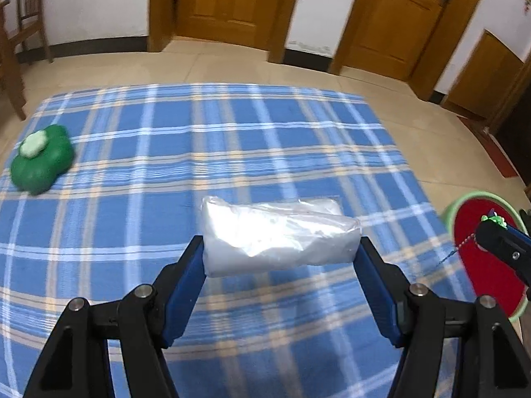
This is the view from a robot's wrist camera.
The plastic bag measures 30 mm across.
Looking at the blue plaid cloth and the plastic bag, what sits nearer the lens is the plastic bag.
